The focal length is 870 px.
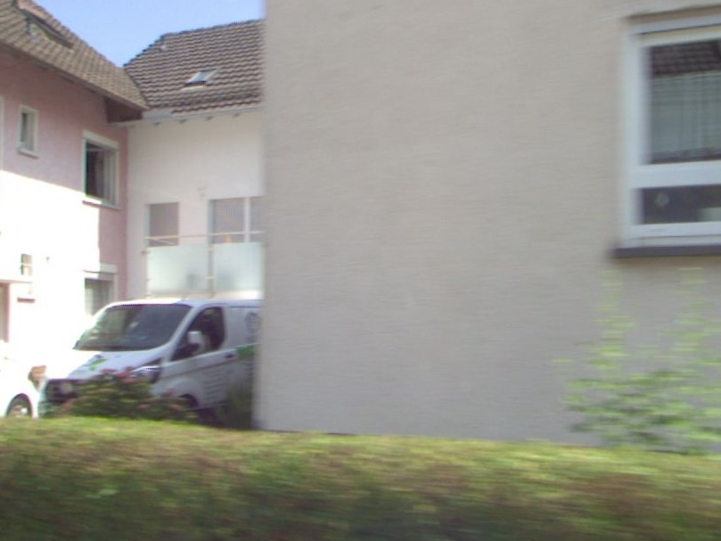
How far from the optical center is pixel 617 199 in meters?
5.07

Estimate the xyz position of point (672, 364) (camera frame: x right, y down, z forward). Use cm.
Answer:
(139, 41, 394)

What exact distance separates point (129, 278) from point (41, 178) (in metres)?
3.42

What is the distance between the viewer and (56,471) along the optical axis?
14.6ft

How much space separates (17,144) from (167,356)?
712 cm

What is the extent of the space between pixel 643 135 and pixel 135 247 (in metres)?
15.8

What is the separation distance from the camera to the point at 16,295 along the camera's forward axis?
1588 cm

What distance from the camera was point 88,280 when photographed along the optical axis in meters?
18.3

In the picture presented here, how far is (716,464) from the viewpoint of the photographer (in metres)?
3.87

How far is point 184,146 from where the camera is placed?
1911 cm

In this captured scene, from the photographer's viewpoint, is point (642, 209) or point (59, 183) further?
point (59, 183)

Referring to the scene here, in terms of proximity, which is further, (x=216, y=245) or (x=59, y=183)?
(x=59, y=183)

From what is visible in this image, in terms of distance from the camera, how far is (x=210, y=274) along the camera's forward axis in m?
15.8

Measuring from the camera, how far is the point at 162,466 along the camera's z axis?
13.2 ft

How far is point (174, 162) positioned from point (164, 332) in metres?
7.29

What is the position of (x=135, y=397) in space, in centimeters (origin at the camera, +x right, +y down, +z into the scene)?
(-210, 114, 803)

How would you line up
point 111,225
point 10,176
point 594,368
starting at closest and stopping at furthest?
point 594,368, point 10,176, point 111,225

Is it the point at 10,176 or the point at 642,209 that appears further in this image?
the point at 10,176

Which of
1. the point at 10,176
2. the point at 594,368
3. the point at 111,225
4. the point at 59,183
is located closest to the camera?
the point at 594,368

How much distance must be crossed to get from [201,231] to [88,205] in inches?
93.4

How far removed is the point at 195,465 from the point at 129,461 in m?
0.42

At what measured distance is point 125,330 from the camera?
42.0 ft

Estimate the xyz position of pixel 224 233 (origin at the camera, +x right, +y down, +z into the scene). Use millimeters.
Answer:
(-2950, -736, 18716)
